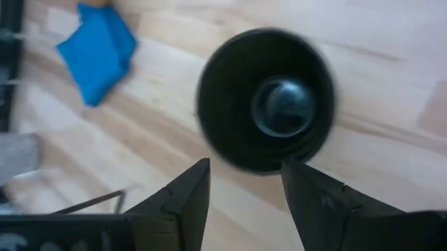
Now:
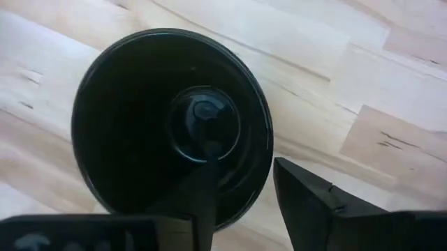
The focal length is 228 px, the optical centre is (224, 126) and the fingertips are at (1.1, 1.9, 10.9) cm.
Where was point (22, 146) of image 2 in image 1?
[150, 129]
